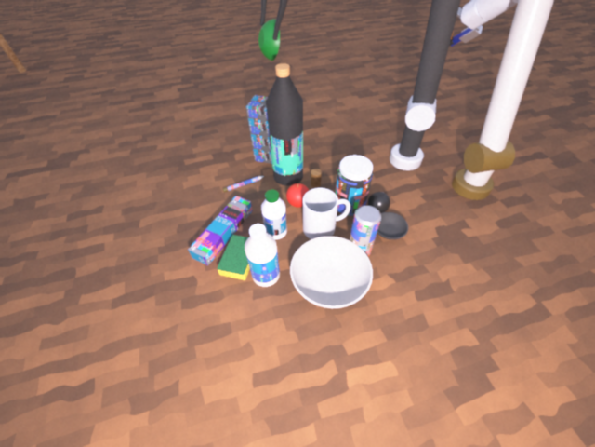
1. How far from the camera would you say the ball near [379, 201] is?
Around 750 mm.
2. Depth reading at the bowl near [392, 226]?
758 mm.
3. Answer this for the image: pixel [357, 180] closer to the camera than pixel [236, 181]? Return a boolean.
true
4. What distance is the bottle near [274, 215] from the camera at?
Looks like 676 mm.
5. I need to know which is nearer the camera, the box near [220, 230] or pixel [316, 3].
The box near [220, 230] is the nearer one.
